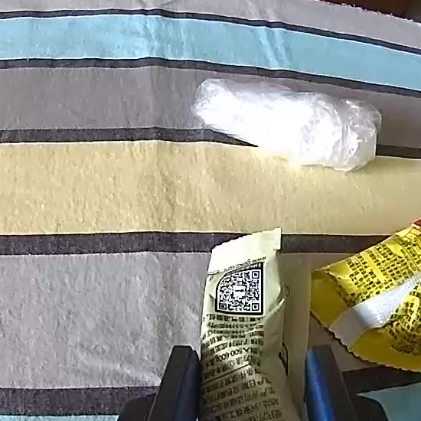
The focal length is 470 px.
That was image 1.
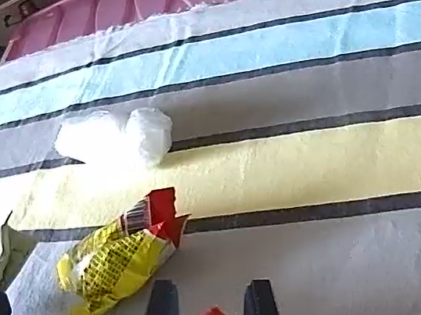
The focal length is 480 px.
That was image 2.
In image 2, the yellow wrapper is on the left.
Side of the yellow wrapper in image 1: right.
